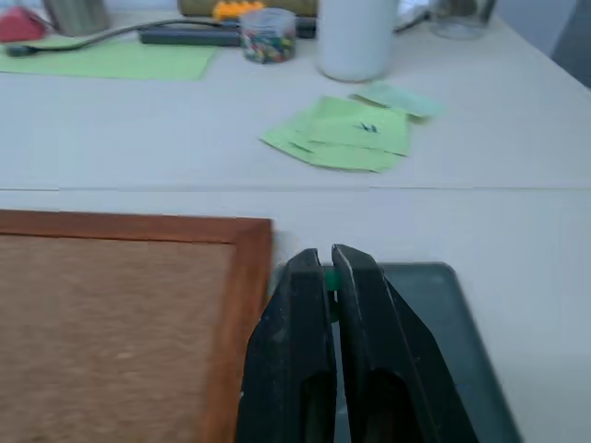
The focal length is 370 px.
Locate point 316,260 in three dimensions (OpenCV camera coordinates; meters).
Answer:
(0.006, 0.009, 0.090)

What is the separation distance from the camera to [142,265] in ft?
0.611

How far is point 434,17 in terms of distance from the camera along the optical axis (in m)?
0.464

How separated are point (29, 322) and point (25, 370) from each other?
2.4cm

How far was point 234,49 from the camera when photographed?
0.428 metres

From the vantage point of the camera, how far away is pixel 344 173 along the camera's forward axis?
0.876 feet

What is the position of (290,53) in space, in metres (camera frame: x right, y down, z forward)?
(-0.001, -0.188, 0.402)

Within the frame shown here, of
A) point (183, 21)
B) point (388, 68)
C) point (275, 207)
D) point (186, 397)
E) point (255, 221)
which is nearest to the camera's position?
point (186, 397)

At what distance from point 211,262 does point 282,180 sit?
94 millimetres

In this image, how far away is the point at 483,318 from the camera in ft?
0.591

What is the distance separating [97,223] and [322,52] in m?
0.276

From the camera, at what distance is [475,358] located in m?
0.155

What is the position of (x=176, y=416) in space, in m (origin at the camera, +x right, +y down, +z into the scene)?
(-0.044, 0.074, 0.137)

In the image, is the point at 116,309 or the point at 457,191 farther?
the point at 457,191

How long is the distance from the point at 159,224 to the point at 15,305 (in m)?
0.076

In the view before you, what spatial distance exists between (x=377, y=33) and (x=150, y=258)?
0.953 ft

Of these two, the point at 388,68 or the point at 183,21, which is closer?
the point at 388,68

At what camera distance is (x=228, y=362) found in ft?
0.492

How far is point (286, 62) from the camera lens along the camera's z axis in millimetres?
405

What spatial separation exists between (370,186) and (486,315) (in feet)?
0.368

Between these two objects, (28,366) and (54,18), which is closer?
(28,366)

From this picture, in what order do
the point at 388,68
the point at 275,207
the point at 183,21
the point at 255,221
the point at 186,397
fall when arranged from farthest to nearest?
1. the point at 183,21
2. the point at 388,68
3. the point at 275,207
4. the point at 255,221
5. the point at 186,397

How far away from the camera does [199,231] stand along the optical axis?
0.201 m
